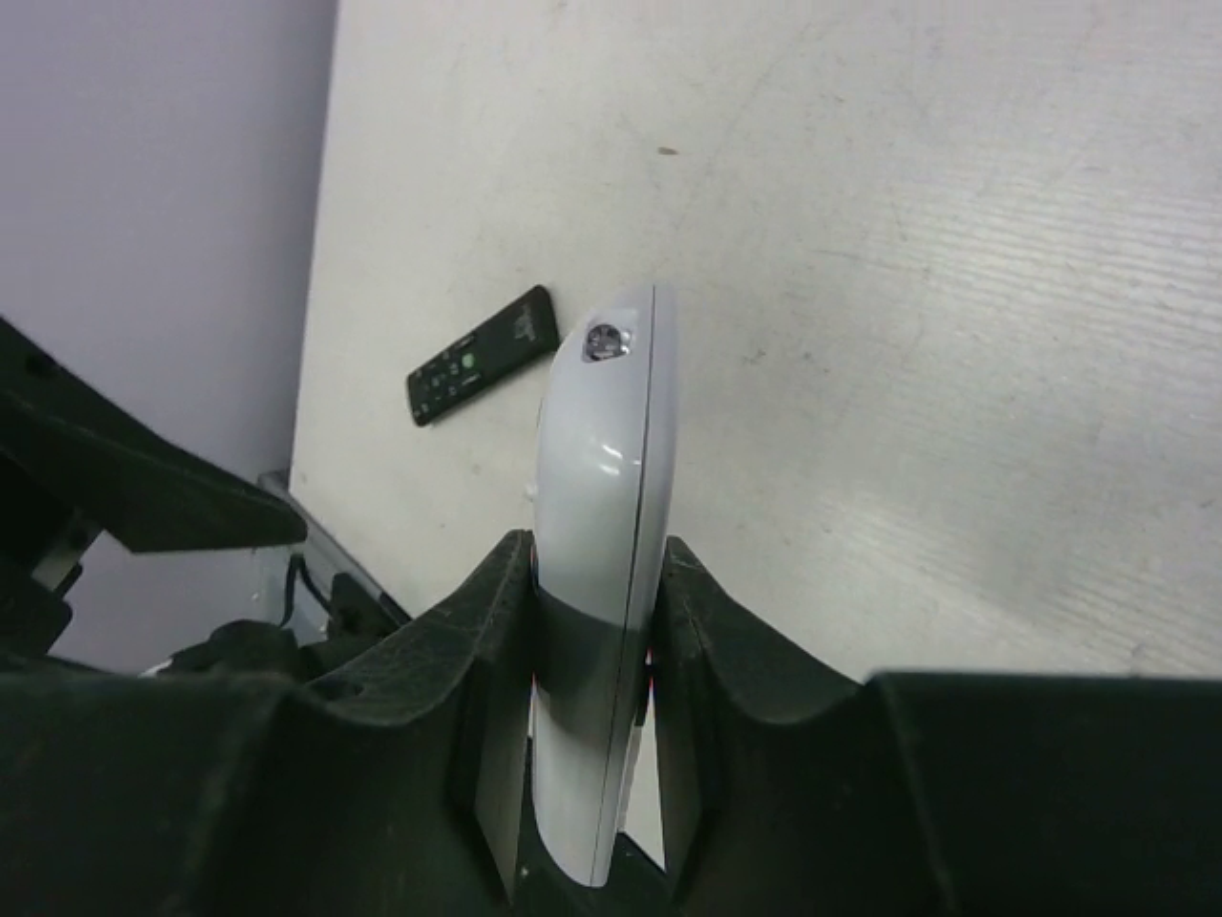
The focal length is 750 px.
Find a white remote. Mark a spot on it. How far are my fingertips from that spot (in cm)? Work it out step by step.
Where the fingertips would meet: at (592, 550), depth ≈ 14.9 cm
White remote: at (608, 411), depth ≈ 10.0 cm
Ahead = object depth - fingertip depth = 10.0 - 14.9 = -4.9 cm
Right of the fingertips ≈ 0.3 cm
Down from the fingertips ≈ -2.5 cm
Straight-line distance = √(ahead² + right² + down²) = √((-4.9)² + 0.3² + (-2.5)²) = 5.5 cm
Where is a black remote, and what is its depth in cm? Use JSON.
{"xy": [484, 356], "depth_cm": 45.4}
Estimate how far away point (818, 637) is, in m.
0.32
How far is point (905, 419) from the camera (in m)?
0.28
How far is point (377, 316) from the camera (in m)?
0.57
